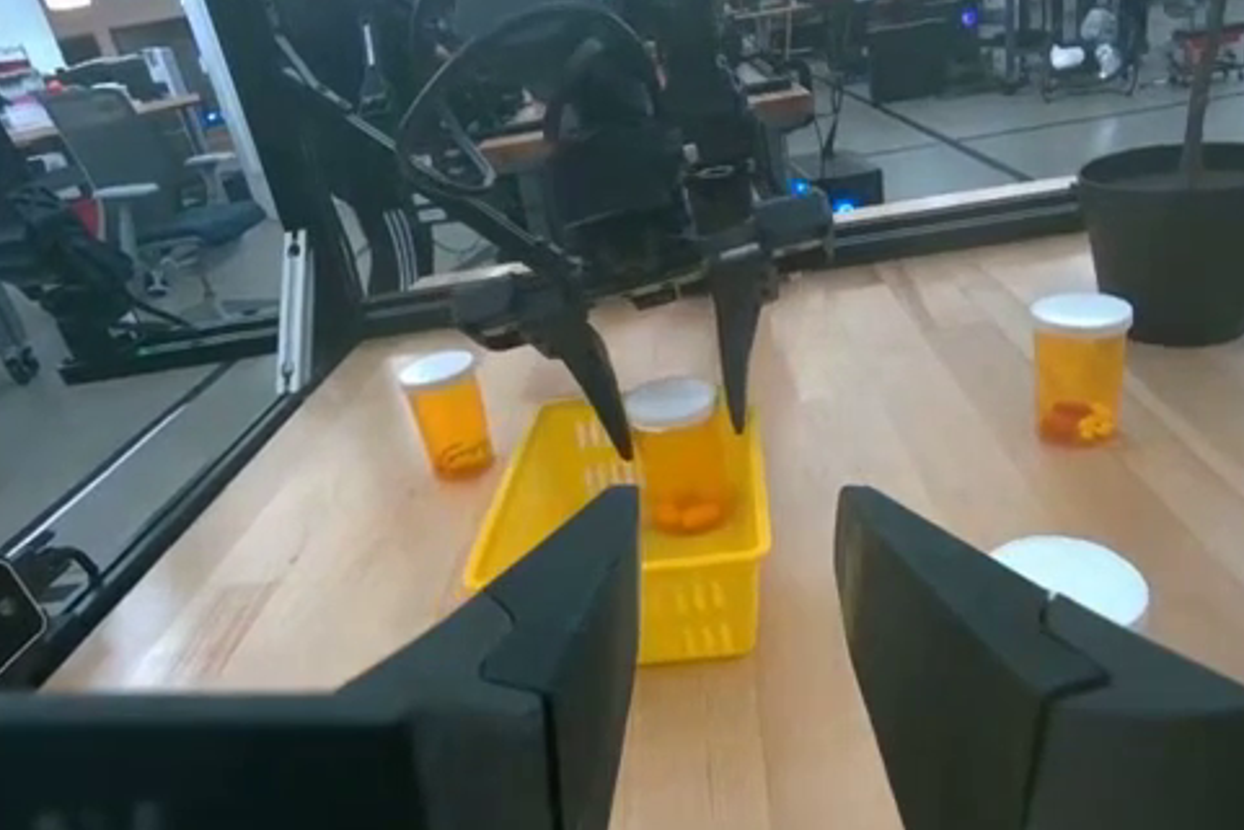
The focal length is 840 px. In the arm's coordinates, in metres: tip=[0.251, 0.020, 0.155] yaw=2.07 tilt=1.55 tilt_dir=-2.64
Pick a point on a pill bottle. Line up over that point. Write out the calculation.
Pill bottle: at (686, 458)
Going straight down, the gripper lands: below the picture
Gap right in the picture ~ -0.023 m
Gap up in the picture ~ 0.255 m
Picture right, in the arm's axes = (cos(yaw), sin(yaw)) = (cos(2.07), sin(2.07)) = (-0.479, 0.878)
Picture up, in the arm's axes = (-sin(yaw), cos(yaw)) = (-0.878, -0.479)
Move = gap right * picture right + gap up * picture up = -0.023 * (-0.479, 0.878) + 0.255 * (-0.878, -0.479) = (-0.213, -0.142) m
New position = tip + move = (0.251, 0.020) + (-0.213, -0.142) = (0.038, -0.122) m
Length of the move = sqrt((-0.213)**2 + (-0.142)**2) = 0.256 m
Already lined up (within 0.02 m)? 0.256 >= 0.02, so no
